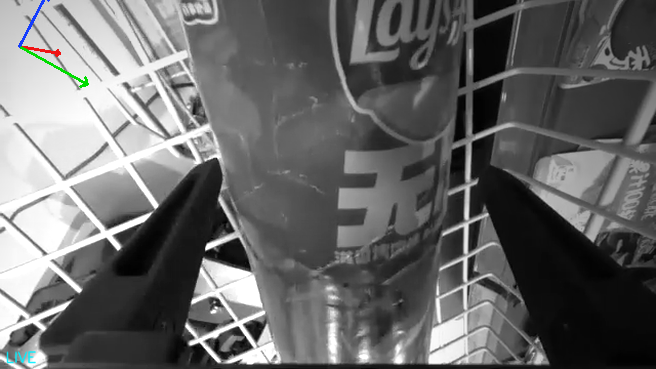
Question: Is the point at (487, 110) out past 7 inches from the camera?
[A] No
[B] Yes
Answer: [B] Yes

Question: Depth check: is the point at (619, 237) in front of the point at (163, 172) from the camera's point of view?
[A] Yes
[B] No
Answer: [A] Yes

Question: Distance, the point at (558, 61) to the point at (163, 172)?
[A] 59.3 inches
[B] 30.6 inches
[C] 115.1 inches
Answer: [B] 30.6 inches

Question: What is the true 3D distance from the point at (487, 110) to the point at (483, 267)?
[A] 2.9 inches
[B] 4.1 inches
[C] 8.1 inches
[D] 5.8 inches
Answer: [C] 8.1 inches

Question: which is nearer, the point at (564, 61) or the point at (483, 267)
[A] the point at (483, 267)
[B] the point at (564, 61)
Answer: [B] the point at (564, 61)

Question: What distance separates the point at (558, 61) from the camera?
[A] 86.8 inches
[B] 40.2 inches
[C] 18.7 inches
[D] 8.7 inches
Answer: [D] 8.7 inches

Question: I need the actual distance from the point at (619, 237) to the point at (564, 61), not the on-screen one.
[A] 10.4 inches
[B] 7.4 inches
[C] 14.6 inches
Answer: [A] 10.4 inches

